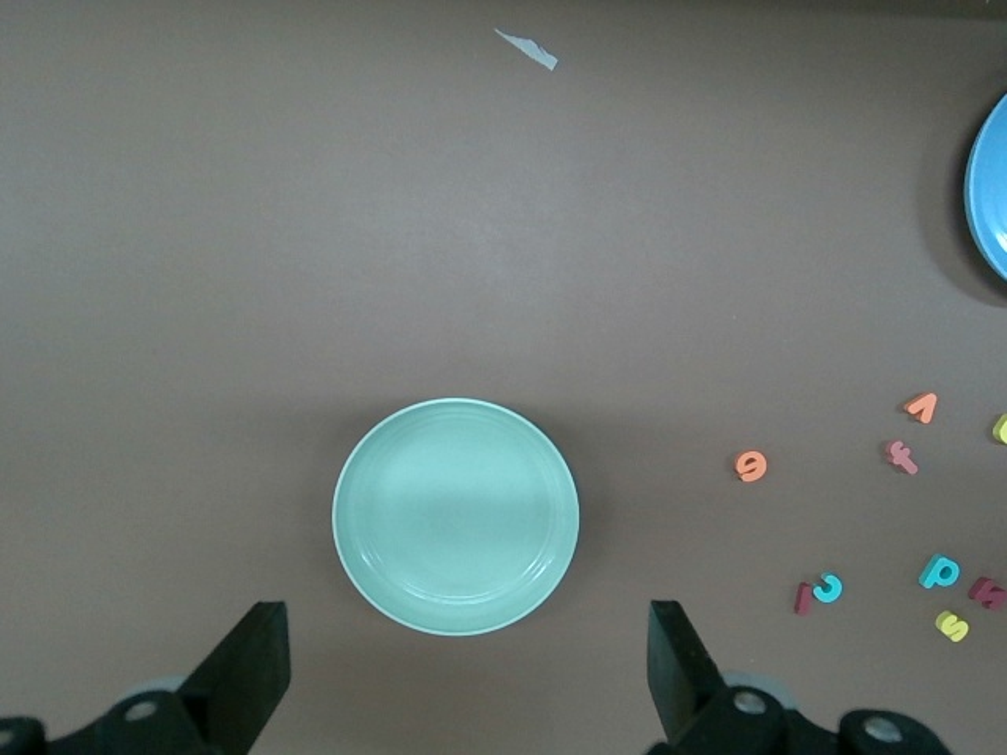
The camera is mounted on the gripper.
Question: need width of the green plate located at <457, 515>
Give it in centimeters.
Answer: My estimate is 19.8cm.

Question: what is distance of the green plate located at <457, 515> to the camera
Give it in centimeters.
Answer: The camera is 51.3cm from the green plate located at <457, 515>.

